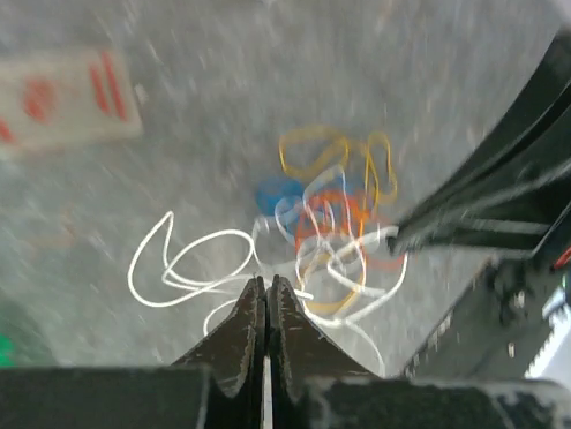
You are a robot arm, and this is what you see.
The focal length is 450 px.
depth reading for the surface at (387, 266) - 444 millimeters
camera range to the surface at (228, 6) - 427 millimeters
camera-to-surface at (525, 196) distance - 223 millimeters
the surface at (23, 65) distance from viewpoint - 330 millimeters
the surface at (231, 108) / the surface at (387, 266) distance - 212 millimeters
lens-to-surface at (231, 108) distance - 412 millimeters
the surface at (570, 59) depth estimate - 199 millimeters
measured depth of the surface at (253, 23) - 433 millimeters
